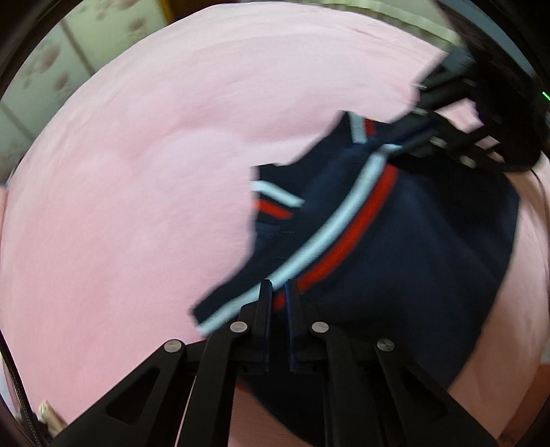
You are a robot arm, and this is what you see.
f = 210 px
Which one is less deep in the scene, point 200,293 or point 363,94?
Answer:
Point 200,293
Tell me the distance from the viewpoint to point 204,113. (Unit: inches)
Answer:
Approx. 7.1 in
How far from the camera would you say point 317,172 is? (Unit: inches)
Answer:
Approx. 4.9 in
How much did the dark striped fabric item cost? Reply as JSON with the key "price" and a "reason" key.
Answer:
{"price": null, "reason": "The price can't be told from the photo."}
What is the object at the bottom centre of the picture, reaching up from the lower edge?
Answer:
It is a black robotic gripper with visible screws.
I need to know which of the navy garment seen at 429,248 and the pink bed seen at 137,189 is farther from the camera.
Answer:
The pink bed
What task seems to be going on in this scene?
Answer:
Folding or arranging a piece of fabric
